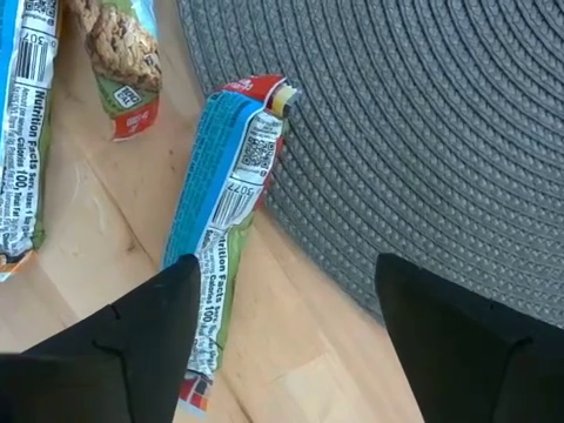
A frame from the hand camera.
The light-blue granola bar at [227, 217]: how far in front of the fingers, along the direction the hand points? 1.2 inches
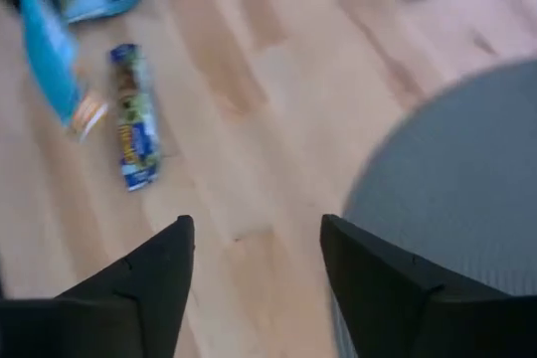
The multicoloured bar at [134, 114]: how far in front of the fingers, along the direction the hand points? 6.9 inches
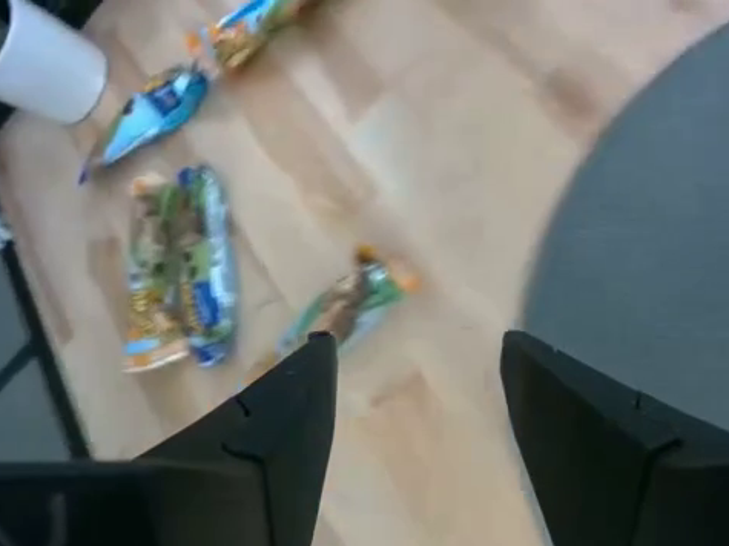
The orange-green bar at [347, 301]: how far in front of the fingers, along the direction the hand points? 5.6 inches
